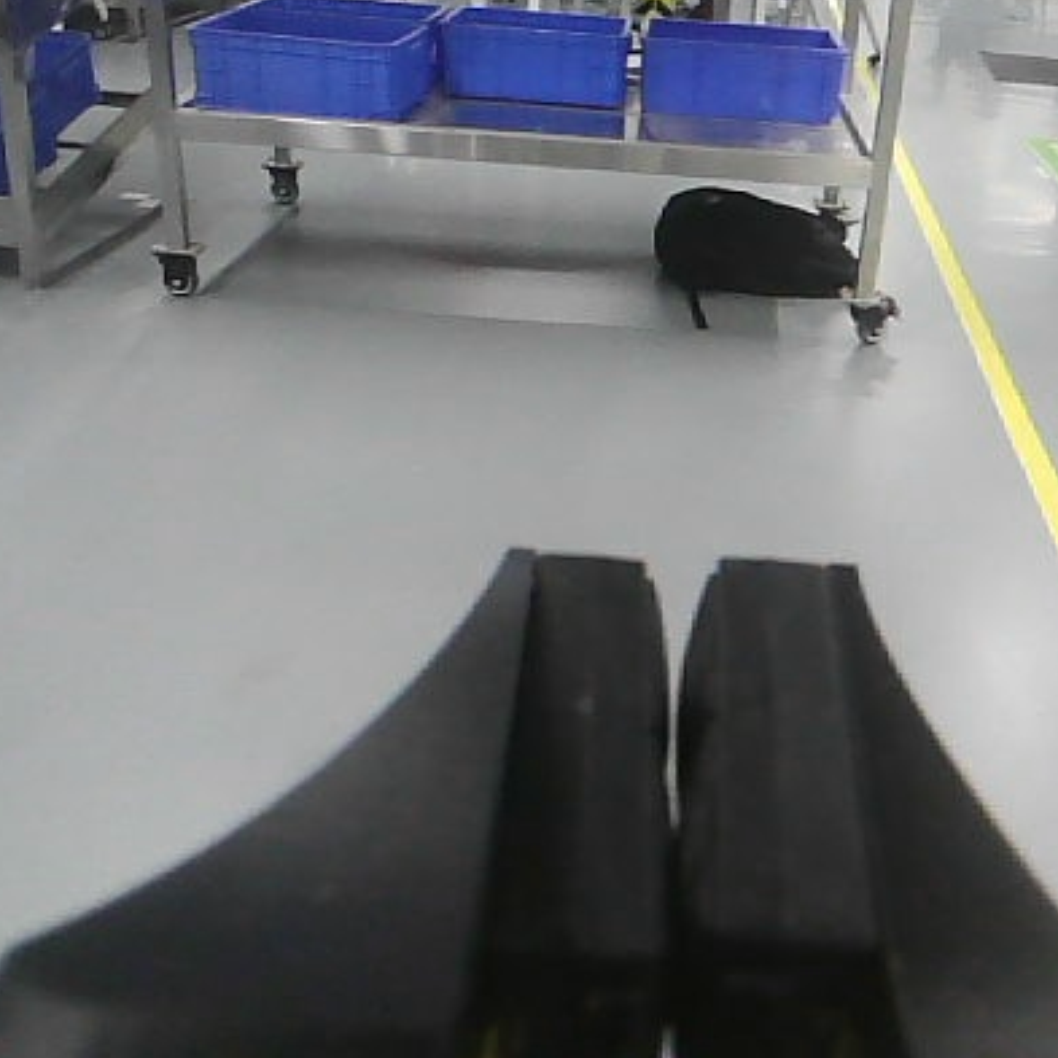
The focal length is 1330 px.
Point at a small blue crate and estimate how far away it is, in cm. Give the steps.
Pixel: (297, 52)
Edges: (194, 50), (436, 61)
Span in pixels = √((436 − 194)² + (61 − 50)²) = 242 px
Real span ≈ 48.0 cm
Depth = focal length × real span / span in pixels = 1330 × 48.0 / 242 = 263.8 cm
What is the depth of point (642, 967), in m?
0.075
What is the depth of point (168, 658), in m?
1.584
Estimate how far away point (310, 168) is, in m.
3.657
